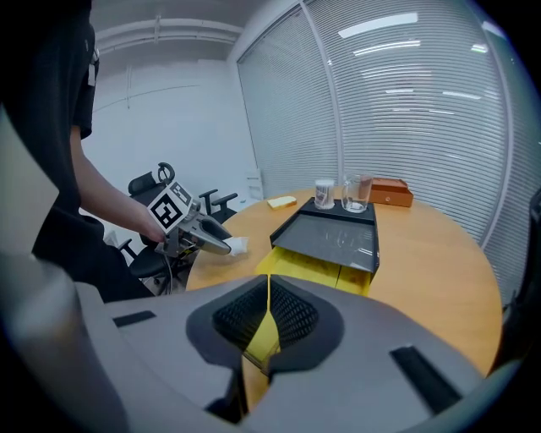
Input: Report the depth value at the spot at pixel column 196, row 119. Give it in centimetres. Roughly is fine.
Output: About 123 centimetres
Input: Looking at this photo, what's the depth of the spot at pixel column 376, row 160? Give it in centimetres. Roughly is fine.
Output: About 64 centimetres
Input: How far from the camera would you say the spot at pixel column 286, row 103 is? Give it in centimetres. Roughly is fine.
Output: About 94 centimetres
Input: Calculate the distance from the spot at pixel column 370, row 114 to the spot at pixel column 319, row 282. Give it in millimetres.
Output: About 950 millimetres
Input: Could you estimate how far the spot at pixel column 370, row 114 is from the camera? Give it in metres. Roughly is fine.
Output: About 0.54 metres
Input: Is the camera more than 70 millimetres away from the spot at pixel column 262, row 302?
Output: Yes
